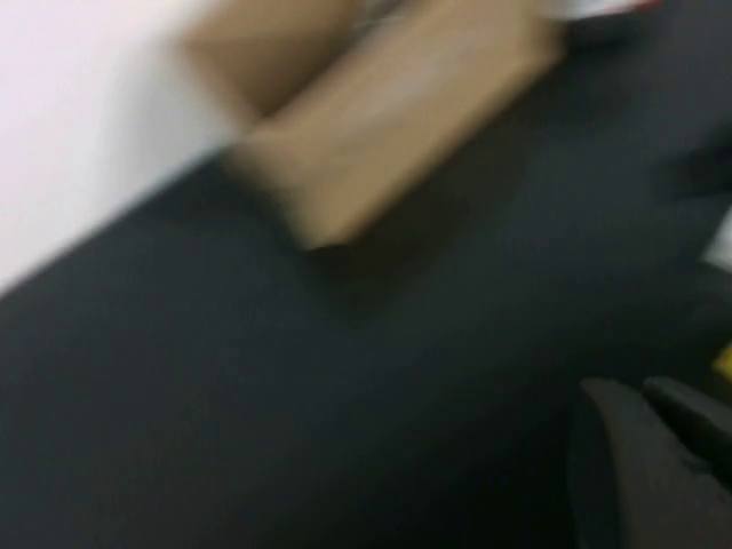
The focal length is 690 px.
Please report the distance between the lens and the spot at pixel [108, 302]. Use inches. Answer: 20.1 inches.
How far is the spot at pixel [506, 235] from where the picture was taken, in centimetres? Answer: 46.3 centimetres.
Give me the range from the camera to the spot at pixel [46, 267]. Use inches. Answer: 21.1 inches.
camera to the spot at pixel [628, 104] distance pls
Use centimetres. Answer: 48.3 centimetres.
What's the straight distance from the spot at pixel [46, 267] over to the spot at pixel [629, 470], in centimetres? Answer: 53.3 centimetres.
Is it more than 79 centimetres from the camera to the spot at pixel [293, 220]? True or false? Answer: False.
